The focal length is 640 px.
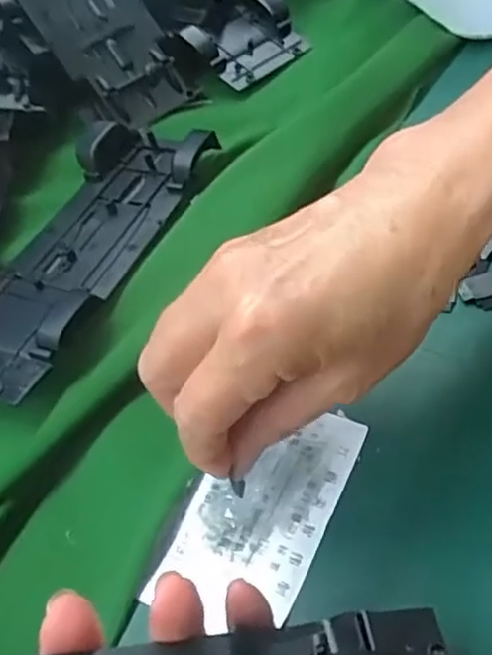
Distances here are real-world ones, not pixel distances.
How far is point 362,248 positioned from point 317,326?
0.029 meters

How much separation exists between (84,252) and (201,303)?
156 mm

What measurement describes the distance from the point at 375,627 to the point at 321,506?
6.3cm

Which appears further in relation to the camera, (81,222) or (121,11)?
(121,11)

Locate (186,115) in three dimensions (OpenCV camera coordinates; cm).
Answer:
(-3.8, -13.7, 41.4)

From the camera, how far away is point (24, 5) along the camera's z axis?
41.1 cm

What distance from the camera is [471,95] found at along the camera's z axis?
23.5 cm

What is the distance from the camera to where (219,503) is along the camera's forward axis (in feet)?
0.879

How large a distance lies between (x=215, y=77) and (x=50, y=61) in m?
0.105

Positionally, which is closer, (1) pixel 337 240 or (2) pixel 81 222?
(1) pixel 337 240

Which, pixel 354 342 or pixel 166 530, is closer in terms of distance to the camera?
pixel 354 342

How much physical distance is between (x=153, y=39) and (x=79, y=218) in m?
0.146

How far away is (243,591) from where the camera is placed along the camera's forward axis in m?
0.202

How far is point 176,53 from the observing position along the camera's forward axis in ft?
1.381

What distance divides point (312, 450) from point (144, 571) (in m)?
0.082

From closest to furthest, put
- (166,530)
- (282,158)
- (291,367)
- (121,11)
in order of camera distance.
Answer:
1. (291,367)
2. (166,530)
3. (282,158)
4. (121,11)

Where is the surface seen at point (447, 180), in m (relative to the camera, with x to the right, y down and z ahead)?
(0.066, -0.048, 0.205)

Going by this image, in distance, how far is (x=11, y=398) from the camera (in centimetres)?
28.0

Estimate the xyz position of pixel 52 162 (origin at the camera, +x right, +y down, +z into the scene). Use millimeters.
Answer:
(-124, -107, 419)

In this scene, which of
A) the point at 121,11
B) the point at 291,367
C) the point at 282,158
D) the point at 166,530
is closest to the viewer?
the point at 291,367

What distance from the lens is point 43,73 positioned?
1.362 feet

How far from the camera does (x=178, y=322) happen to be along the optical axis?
213 millimetres

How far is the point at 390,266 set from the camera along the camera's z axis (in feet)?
0.647
